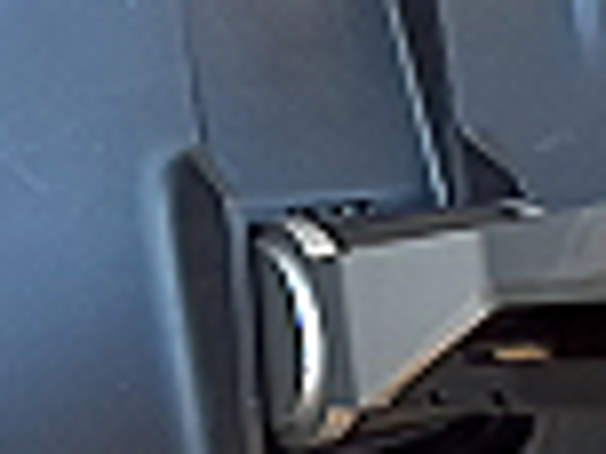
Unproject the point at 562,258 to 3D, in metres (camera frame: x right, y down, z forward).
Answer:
(0.083, 0.011, 0.250)

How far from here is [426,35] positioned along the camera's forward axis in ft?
1.753

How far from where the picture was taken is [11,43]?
1.282 feet

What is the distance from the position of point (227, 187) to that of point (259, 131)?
96mm

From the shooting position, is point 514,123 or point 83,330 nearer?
point 83,330

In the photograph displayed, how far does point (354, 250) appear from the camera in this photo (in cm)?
34.0

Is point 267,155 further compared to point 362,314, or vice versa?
point 267,155

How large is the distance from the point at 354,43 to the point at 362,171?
92mm

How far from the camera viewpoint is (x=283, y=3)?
1.693 feet

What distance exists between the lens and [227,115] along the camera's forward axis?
478 mm

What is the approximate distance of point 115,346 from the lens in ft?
1.242

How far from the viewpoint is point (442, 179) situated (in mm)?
535

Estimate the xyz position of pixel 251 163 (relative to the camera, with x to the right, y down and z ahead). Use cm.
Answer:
(-3.5, -4.1, 47.8)

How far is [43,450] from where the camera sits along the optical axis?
354 mm

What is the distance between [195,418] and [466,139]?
27.0cm

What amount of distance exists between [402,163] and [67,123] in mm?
243

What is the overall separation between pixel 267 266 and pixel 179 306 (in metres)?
0.058

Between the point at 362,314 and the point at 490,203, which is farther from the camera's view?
the point at 490,203

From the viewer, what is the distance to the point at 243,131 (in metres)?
0.480

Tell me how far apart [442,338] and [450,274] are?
2.6 centimetres

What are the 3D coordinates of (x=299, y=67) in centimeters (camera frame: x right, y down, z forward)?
(-0.5, -10.9, 51.2)
